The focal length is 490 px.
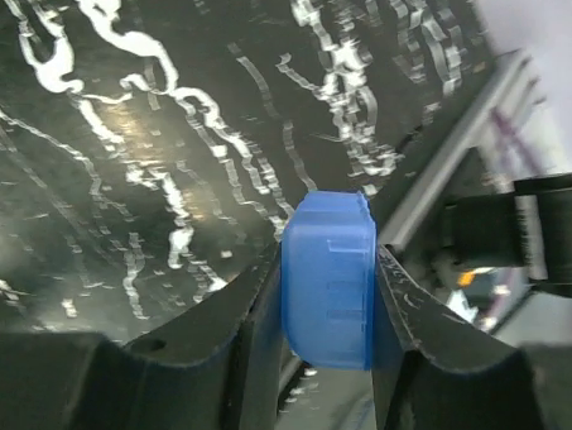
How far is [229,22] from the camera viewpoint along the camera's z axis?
0.300 m

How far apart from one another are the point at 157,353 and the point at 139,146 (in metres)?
0.201

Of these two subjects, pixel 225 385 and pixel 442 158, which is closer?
pixel 225 385

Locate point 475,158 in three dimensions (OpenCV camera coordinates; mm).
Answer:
(189, -56, 475)

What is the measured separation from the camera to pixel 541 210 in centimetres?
32.8

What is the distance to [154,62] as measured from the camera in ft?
0.874

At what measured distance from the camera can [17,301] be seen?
0.219 m

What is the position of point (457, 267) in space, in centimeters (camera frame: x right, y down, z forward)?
(14.9, 4.5, 41.8)

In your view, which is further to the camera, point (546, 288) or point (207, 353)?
point (546, 288)

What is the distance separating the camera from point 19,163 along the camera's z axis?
0.223 m

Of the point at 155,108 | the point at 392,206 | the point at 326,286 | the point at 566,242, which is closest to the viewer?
the point at 326,286

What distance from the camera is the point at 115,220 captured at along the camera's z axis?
247 millimetres

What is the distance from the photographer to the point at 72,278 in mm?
233

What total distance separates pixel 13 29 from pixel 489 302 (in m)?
0.437

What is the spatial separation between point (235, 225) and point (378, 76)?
187 mm

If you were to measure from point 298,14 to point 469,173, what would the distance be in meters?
0.231

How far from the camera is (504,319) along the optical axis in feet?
1.627

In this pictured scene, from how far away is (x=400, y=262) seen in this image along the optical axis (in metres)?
0.381

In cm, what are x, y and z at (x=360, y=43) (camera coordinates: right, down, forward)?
(5.9, -13.6, 38.1)

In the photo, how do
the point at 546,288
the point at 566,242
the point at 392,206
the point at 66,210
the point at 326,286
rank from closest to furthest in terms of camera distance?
1. the point at 326,286
2. the point at 66,210
3. the point at 566,242
4. the point at 546,288
5. the point at 392,206

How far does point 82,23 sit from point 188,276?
13.7 centimetres

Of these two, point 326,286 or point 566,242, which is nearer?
point 326,286

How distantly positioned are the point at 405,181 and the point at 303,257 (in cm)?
30.8
